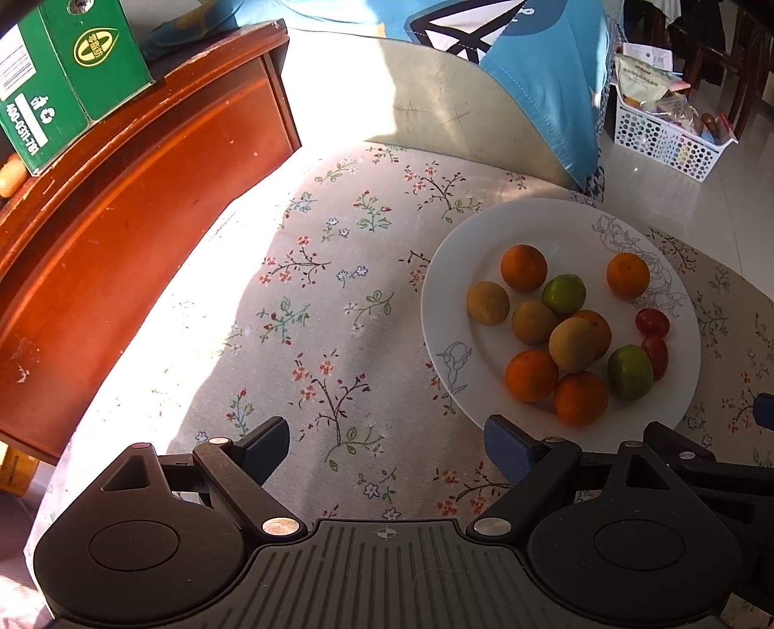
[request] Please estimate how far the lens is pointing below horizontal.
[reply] 57°
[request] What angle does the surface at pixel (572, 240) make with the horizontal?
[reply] 14°
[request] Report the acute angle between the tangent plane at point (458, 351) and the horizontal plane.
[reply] 13°
